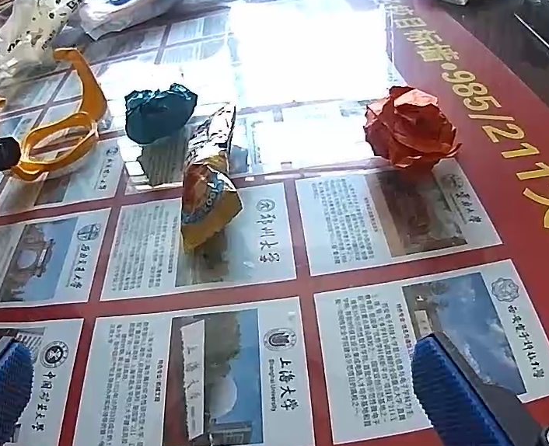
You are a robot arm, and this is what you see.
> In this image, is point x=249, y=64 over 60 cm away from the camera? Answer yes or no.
no
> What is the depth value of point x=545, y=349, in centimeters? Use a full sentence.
From the viewpoint of this photo, point x=545, y=349 is 17.2 cm away.
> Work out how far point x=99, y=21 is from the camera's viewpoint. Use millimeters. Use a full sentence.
From where the picture was taken, point x=99, y=21 is about 481 mm away.
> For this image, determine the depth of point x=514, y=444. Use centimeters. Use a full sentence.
The distance from the camera to point x=514, y=444 is 7.3 cm.
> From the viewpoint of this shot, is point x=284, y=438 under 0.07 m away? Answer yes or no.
no
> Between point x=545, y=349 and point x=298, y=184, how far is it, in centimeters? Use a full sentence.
Measured point to point, point x=298, y=184 and point x=545, y=349 are 15.9 cm apart.
